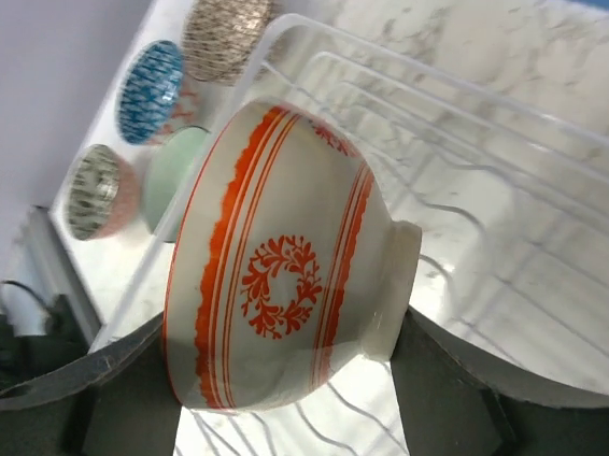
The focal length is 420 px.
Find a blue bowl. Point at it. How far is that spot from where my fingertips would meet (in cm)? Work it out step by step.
Where the fingertips would meet: at (289, 311), depth ≈ 14.9 cm
Blue bowl: at (150, 93), depth ≈ 49.5 cm
Ahead = object depth - fingertip depth = 49.5 - 14.9 = 34.6 cm
Right of the fingertips ≈ -17.0 cm
Down from the fingertips ≈ -21.0 cm
Distance = sqrt(ahead^2 + right^2 + down^2) = sqrt(34.6^2 + (-17.0)^2 + (-21.0)^2) = 43.9 cm
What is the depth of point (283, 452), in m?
0.348
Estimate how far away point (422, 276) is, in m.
0.300
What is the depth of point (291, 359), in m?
0.113
